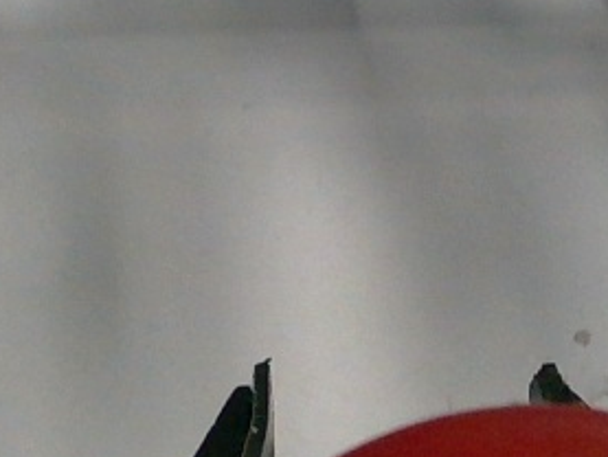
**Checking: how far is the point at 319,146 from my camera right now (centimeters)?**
31.9 centimeters

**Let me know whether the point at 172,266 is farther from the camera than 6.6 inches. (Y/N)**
Y

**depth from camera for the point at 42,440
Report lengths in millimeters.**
257 millimeters

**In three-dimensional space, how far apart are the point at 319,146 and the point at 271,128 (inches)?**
0.7 inches

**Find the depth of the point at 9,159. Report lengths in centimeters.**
30.6 centimeters

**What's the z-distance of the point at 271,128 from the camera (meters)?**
0.322 meters

